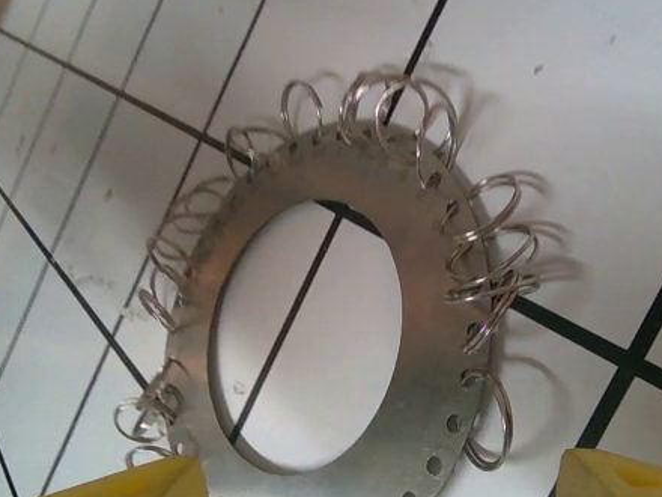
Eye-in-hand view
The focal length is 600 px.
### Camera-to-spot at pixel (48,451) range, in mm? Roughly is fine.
About 287 mm.

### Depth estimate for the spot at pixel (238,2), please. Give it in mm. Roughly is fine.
About 272 mm from the camera.

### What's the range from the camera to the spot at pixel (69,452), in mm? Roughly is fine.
I'd estimate 273 mm.

